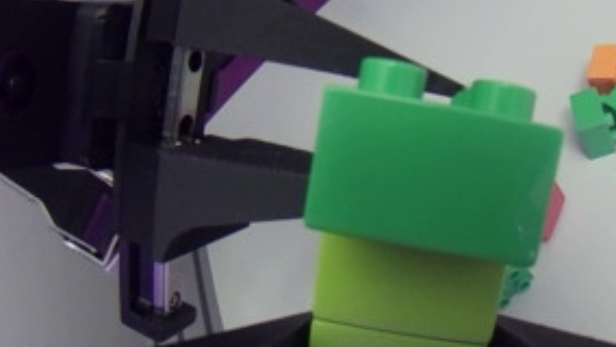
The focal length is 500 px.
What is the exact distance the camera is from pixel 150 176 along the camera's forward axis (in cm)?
13.6

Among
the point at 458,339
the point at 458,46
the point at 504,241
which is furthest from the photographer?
the point at 458,46

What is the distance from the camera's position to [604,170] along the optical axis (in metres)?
0.263

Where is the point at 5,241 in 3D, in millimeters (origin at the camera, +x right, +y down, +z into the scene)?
(-1122, 228, 1551)

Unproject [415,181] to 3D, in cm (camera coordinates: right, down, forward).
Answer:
(1.4, 0.1, 6.6)

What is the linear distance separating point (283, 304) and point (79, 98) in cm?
30.9

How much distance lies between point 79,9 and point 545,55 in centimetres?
34.2

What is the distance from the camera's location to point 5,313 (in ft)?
4.484

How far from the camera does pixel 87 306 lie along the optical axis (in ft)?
5.562

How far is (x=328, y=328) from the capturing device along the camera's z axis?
0.357ft

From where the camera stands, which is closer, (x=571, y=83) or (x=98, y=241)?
(x=571, y=83)

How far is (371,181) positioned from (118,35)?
100 mm

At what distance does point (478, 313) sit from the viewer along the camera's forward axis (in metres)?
0.101

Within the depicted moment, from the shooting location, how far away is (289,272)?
1.392ft

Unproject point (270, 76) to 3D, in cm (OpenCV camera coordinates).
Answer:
(-5.6, -13.6, 69.6)

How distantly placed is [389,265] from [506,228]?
0.044m

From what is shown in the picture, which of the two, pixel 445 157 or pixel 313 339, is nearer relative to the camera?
pixel 445 157

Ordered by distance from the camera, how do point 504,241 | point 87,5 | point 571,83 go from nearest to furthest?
point 504,241
point 87,5
point 571,83

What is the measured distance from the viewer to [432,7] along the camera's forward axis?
50.6 cm

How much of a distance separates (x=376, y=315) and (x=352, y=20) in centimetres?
56.4

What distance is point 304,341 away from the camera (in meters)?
0.110

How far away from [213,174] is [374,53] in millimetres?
50

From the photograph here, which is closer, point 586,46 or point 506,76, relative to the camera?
point 586,46
